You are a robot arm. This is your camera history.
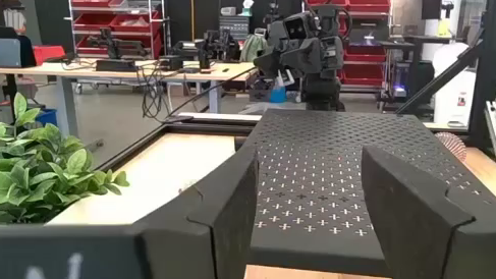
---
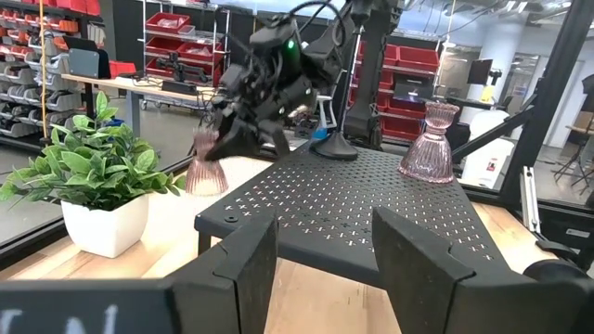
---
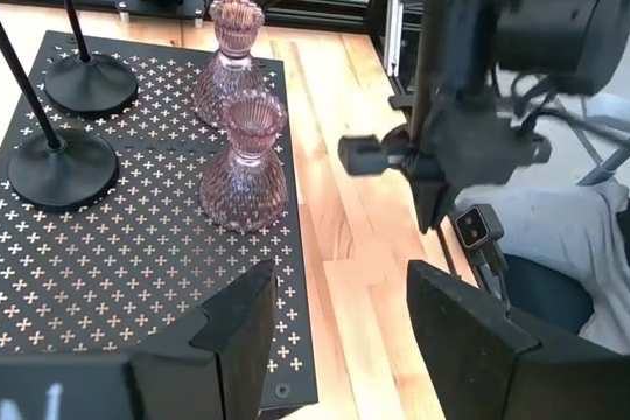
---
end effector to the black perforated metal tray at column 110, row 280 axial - 11.6cm.
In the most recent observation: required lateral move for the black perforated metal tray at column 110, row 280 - Left.
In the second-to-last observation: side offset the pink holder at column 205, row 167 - 15.3cm to the left.
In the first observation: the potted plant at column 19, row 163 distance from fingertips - 32.5cm.
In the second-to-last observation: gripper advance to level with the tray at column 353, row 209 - 13.4cm.
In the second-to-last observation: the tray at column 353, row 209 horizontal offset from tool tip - 3.5cm to the right.
